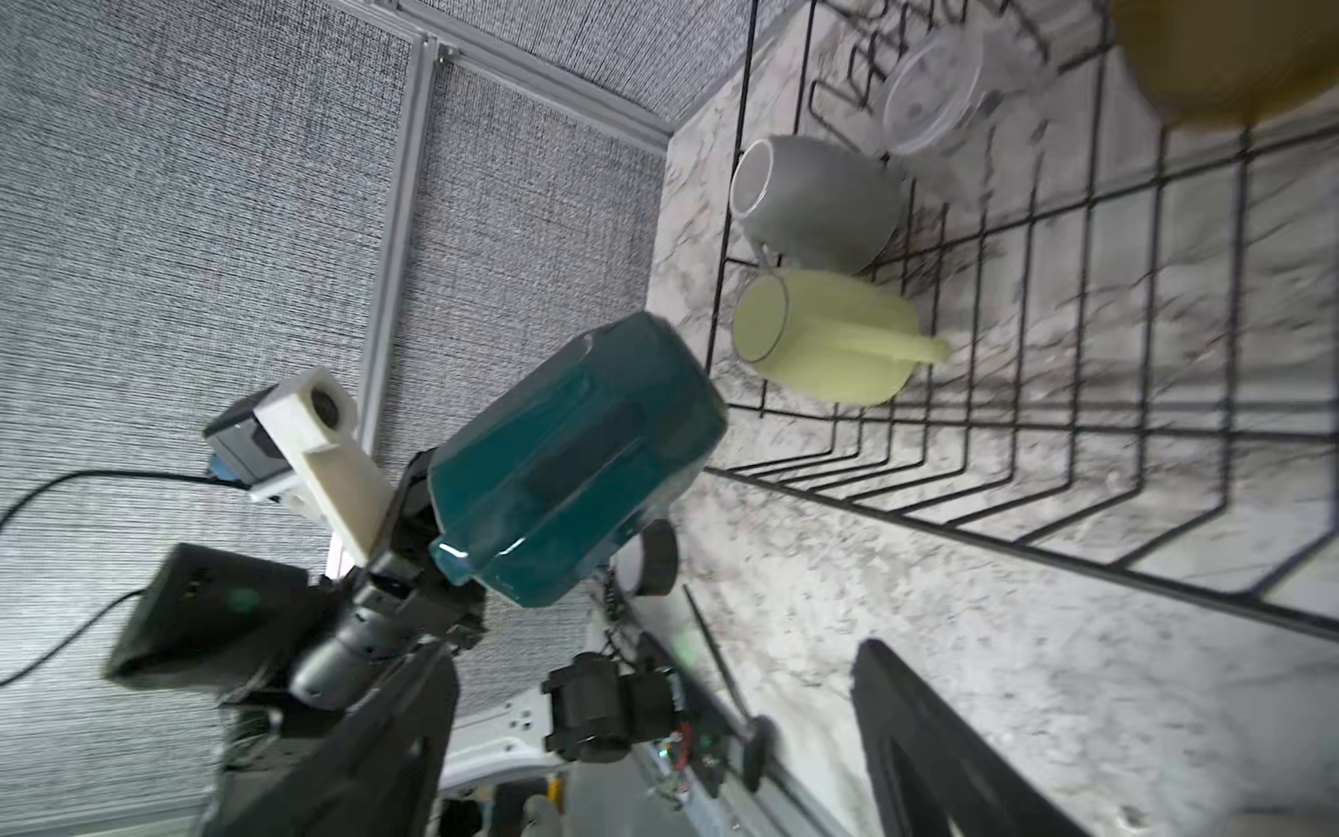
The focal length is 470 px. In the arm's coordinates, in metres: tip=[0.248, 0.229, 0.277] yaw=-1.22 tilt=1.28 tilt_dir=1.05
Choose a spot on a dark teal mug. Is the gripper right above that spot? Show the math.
Dark teal mug: at (572, 457)
Going straight down, the gripper lands at: (1219, 638)
Error right in the picture ≈ -0.058 m
Error up in the picture ≈ 0.055 m
Picture right, in the arm's axes = (cos(yaw), sin(yaw)) = (cos(-1.22), sin(-1.22)) = (0.344, -0.939)
Picture up, in the arm's axes = (-sin(yaw), cos(yaw)) = (0.939, 0.344)
Move = error right × picture right + error up × picture up = -0.058 × (0.344, -0.939) + 0.055 × (0.939, 0.344) = (0.032, 0.073) m
Target = tip + move = (0.248, 0.229) + (0.032, 0.073) = (0.280, 0.302) m
Distance to move = √(0.032² + 0.073²) = 0.080 m
Lined up (within 0.02 m)? 0.080 ≥ 0.02, so no
